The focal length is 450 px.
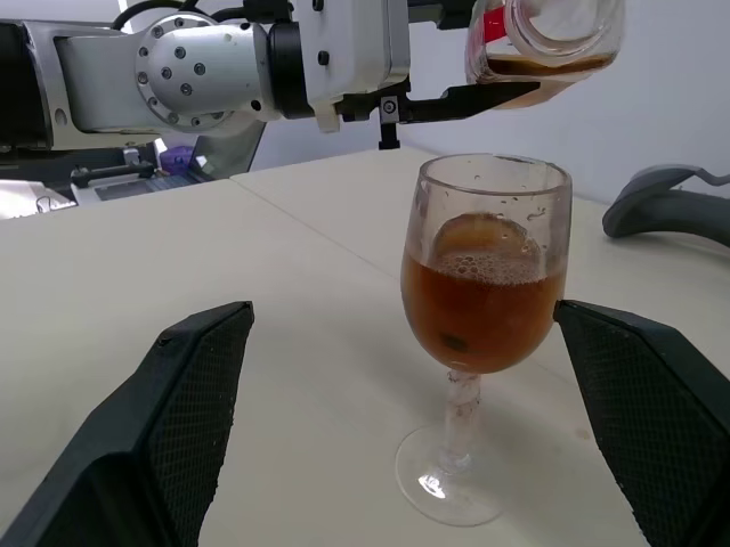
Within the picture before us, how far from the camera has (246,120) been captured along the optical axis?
24.1 cm

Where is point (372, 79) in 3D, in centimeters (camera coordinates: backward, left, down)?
(-17.1, -0.4, -7.5)

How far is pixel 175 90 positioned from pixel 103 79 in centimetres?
3.4

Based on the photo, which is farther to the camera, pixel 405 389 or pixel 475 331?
pixel 405 389

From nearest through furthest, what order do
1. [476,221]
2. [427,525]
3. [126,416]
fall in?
[126,416], [476,221], [427,525]

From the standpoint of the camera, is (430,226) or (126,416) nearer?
(126,416)

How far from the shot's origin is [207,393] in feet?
0.248

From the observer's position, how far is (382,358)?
0.355m

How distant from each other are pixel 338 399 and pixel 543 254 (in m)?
0.193

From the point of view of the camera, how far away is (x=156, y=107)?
0.226 m

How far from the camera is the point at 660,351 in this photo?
0.071 m

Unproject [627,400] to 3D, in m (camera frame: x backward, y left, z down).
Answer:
(-0.077, -0.045, 0.022)

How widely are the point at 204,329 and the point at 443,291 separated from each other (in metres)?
0.115

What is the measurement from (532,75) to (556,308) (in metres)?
0.130

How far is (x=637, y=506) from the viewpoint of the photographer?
74mm

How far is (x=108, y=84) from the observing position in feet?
0.718

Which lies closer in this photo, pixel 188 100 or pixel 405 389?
pixel 188 100

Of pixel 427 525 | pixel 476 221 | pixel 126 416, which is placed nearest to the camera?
pixel 126 416

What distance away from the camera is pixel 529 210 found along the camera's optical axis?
16.7cm

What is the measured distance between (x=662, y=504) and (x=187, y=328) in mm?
81

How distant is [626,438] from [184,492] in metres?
0.073

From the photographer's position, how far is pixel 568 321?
10.1 centimetres

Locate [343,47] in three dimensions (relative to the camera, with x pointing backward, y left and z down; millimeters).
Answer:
(-169, 7, -86)
